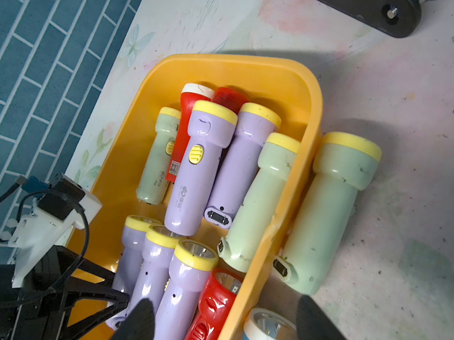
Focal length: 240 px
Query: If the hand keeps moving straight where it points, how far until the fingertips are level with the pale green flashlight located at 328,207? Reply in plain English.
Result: To be level with the pale green flashlight located at 328,207, the gripper must still advance 0.09 m.
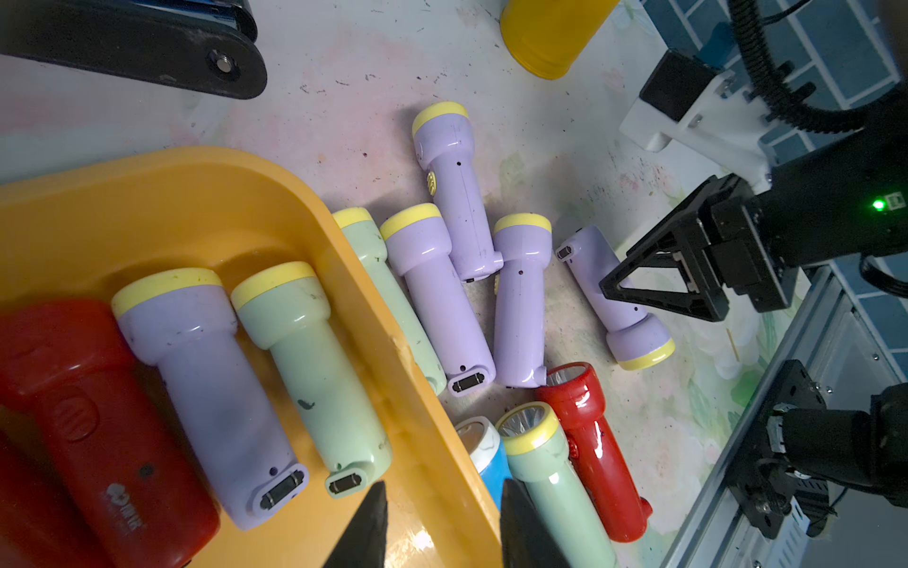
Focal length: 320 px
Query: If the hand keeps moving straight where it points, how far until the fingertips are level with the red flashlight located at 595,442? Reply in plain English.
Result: To be level with the red flashlight located at 595,442, the gripper must still advance 0.10 m.
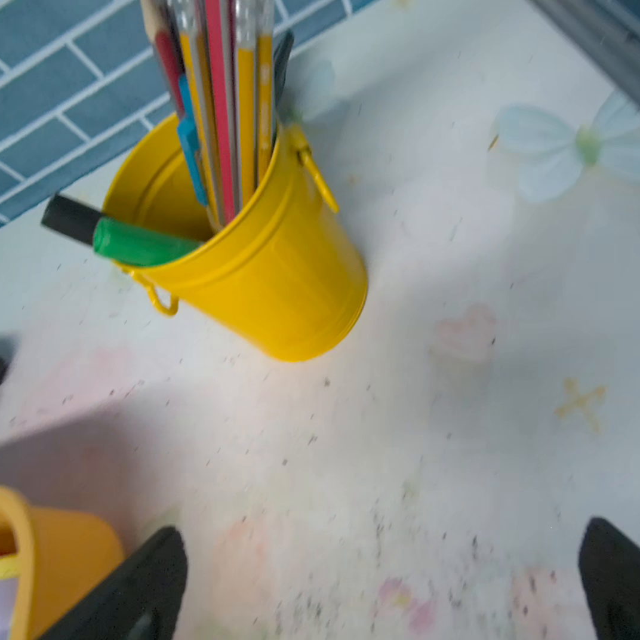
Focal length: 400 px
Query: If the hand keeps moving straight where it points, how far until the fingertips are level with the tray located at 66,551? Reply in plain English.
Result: To be level with the tray located at 66,551, the gripper must still advance 0.07 m.
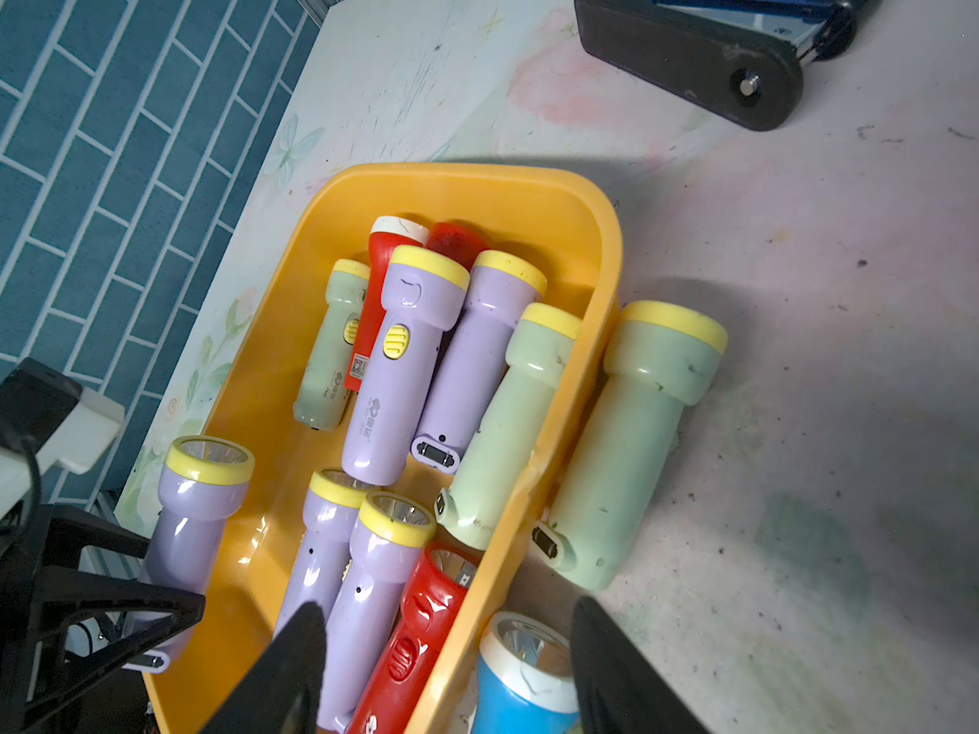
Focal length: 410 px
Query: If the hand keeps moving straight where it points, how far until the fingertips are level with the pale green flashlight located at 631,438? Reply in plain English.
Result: To be level with the pale green flashlight located at 631,438, the gripper must still advance 0.09 m.
